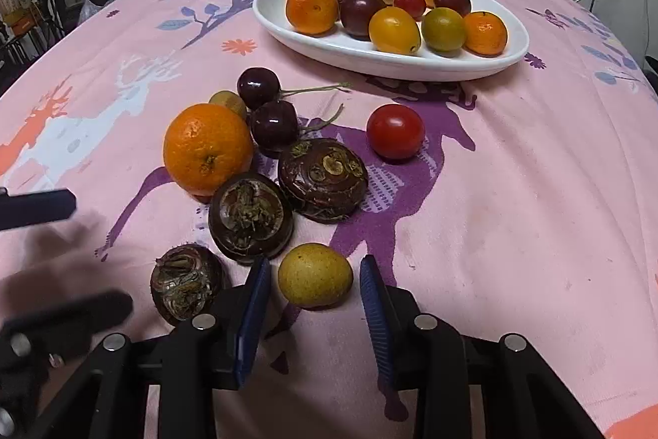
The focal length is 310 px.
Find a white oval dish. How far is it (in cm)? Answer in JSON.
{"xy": [354, 51], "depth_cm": 17.0}
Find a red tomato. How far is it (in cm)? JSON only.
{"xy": [395, 130], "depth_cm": 15.2}
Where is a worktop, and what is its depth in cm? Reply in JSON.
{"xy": [538, 195], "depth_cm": 13.8}
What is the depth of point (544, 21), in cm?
29.2
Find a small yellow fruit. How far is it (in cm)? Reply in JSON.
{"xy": [315, 275], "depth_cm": 10.7}
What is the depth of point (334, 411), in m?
0.093
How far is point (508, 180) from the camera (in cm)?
14.9
